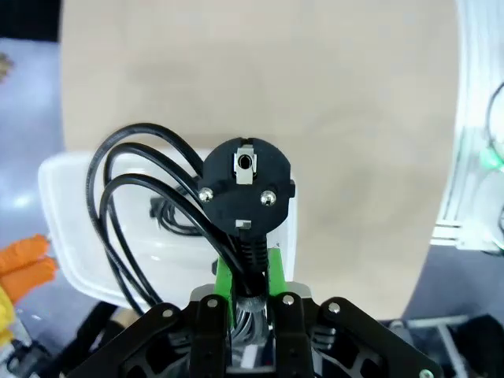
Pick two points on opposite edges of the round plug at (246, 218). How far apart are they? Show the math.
True size ≈ 3.0 cm
Edges: (202, 206), (276, 227)
Size in pixels = √((276 - 202)² + (227 - 206)²) = 77 px
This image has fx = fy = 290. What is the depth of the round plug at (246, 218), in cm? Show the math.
Distance = focal length · true size / size in pixels = 290 · 3.0 / 77 = 11.3 cm
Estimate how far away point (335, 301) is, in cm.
10.3
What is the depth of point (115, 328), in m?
1.28
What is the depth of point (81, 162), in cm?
28.5
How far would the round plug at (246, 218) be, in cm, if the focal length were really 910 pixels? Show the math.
Distance = focal length · true size / size in pixels = 910 · 3.0 / 77 = 35.5 cm
